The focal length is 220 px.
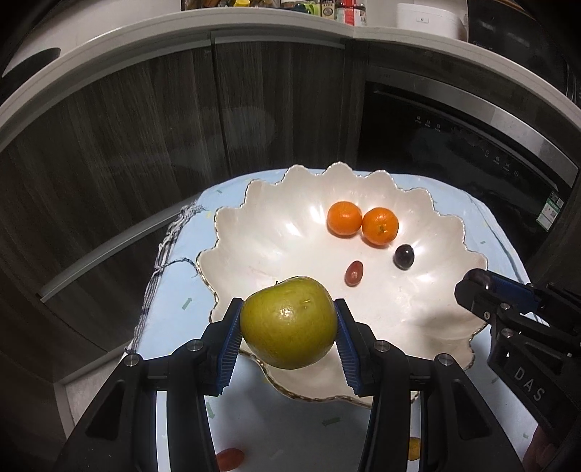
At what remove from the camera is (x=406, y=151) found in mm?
494

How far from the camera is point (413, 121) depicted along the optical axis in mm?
427

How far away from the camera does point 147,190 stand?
371 mm

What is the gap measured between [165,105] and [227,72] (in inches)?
5.24

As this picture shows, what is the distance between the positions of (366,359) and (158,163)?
44.4 cm

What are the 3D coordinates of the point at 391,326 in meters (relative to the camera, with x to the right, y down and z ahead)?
(0.103, 0.079, 0.193)

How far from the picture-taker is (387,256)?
255 mm

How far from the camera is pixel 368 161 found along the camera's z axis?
622 mm

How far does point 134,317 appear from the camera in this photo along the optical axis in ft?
1.665

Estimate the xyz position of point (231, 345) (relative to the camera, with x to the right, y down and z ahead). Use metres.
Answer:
(-0.023, 0.041, 0.083)

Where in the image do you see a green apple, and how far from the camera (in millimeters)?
(288, 322), 86 millimeters

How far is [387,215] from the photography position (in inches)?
9.60

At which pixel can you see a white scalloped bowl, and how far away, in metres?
(254, 232), 0.248 metres

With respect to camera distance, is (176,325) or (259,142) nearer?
(176,325)

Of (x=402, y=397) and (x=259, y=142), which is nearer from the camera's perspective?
(x=402, y=397)

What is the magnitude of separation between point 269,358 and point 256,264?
0.155 meters

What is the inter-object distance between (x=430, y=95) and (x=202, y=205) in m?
0.545

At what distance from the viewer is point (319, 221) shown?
11.35 inches

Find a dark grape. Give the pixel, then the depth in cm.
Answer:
(403, 257), 23.2 cm

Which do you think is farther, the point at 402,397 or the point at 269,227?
the point at 269,227

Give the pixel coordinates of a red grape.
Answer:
(229, 458)
